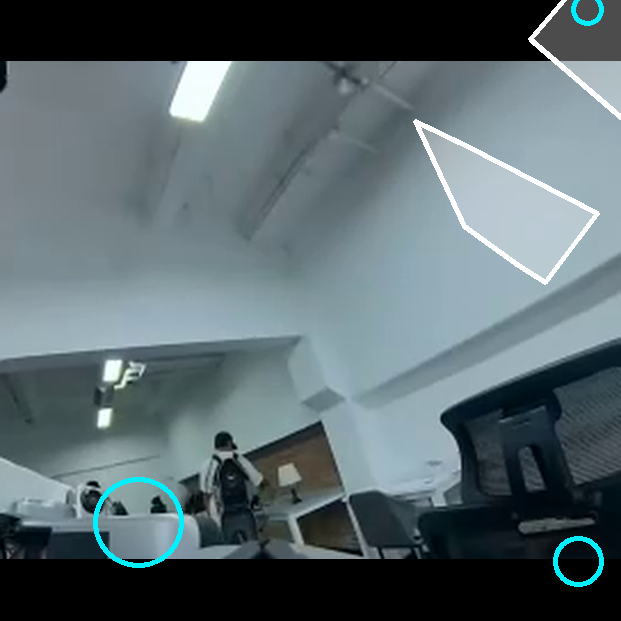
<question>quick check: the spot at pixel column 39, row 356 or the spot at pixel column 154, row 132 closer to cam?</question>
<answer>the spot at pixel column 39, row 356</answer>
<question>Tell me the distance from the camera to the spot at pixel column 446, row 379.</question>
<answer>approx. 2.23 meters</answer>
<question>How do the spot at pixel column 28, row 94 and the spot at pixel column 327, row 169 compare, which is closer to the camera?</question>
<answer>the spot at pixel column 28, row 94</answer>
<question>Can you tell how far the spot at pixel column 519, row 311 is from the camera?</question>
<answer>approx. 1.79 meters</answer>
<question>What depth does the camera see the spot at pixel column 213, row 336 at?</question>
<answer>approx. 2.45 meters</answer>
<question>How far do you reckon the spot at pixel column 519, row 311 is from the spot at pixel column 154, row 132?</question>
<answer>approx. 2.55 meters</answer>
